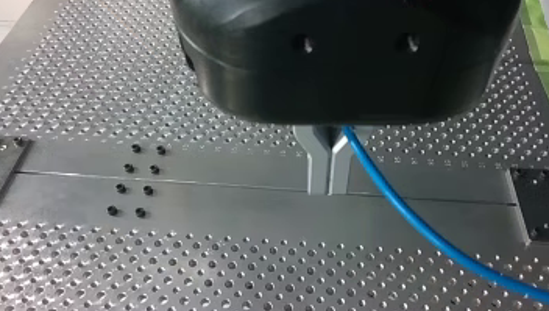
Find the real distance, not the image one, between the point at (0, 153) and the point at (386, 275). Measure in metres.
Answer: About 0.463 m
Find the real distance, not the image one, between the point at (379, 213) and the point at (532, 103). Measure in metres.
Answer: About 0.289 m
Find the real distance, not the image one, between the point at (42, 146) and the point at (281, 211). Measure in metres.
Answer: About 0.303 m
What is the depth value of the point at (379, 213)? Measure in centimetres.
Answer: About 51.9 cm
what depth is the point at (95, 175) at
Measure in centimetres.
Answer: About 55.6 cm
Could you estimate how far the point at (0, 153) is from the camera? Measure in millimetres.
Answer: About 575 mm
